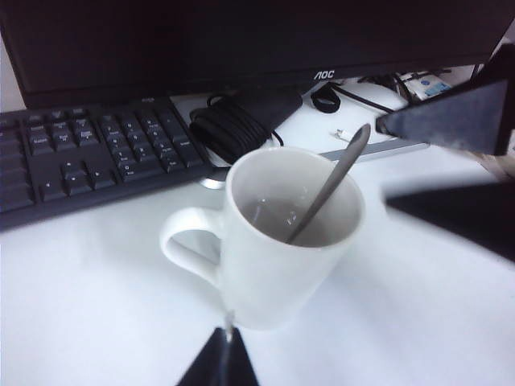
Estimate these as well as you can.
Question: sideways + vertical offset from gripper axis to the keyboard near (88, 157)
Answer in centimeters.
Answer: Shift 15.2 centimeters to the left and 5.2 centimeters down.

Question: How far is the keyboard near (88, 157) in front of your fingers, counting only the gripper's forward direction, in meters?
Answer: The keyboard near (88, 157) is 0.240 meters ahead.

